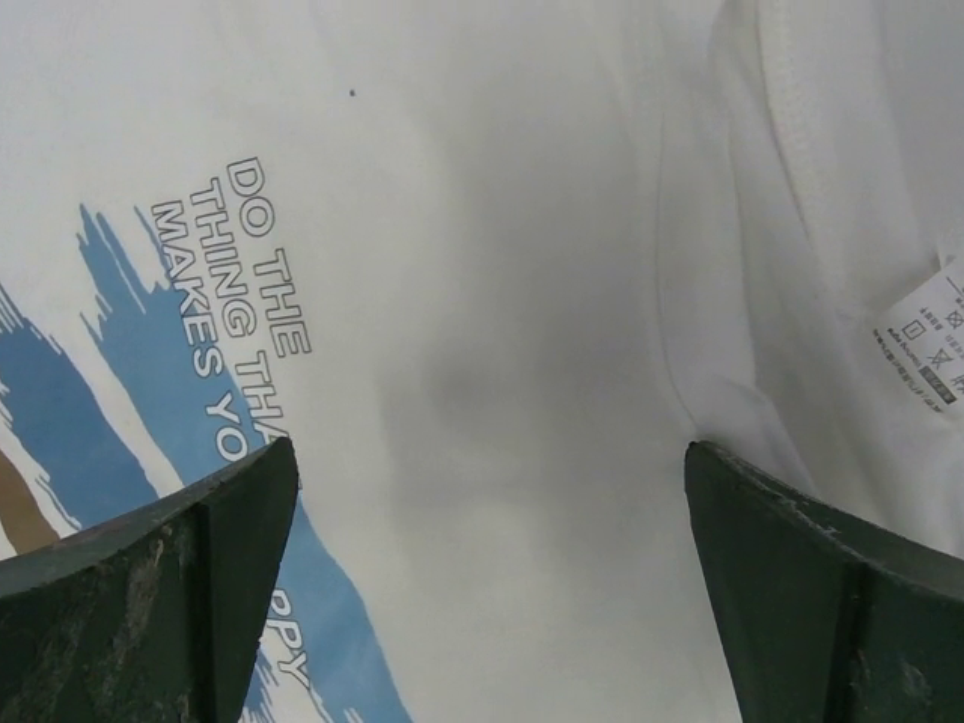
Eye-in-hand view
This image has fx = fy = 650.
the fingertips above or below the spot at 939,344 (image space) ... below
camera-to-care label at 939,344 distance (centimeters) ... 13
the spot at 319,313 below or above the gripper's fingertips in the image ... above
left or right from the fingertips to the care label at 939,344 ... right
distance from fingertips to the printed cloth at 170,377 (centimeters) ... 13
